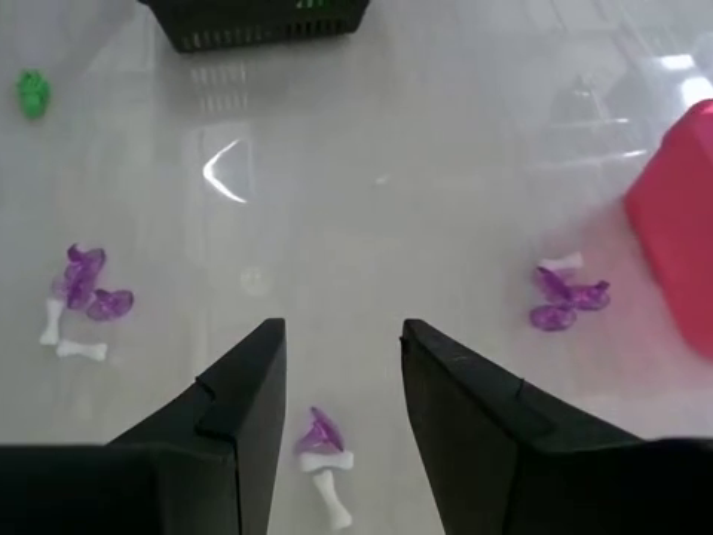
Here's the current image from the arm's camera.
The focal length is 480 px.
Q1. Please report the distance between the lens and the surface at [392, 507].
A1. around 22.2 centimetres

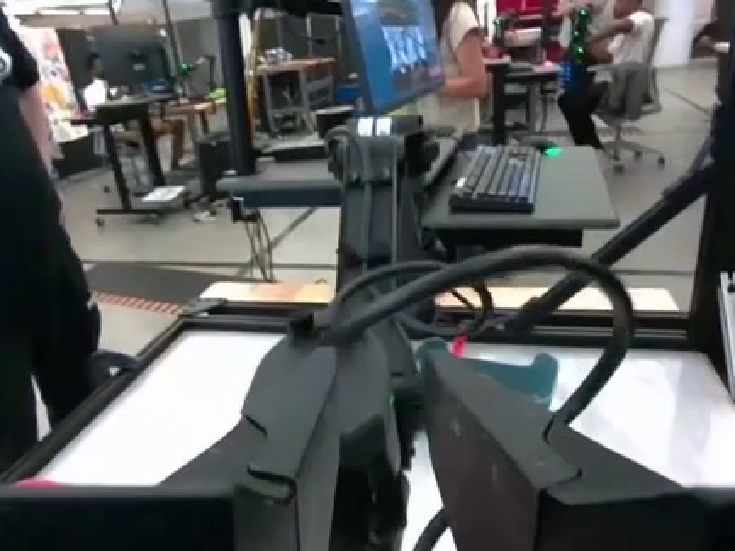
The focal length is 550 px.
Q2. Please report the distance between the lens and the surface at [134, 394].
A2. around 70.2 centimetres

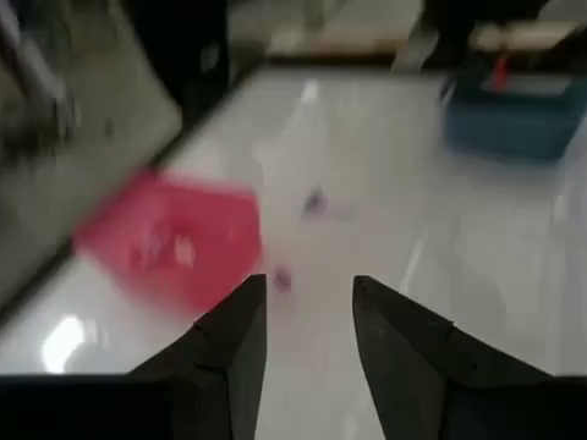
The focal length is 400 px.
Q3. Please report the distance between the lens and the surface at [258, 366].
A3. around 8.6 centimetres

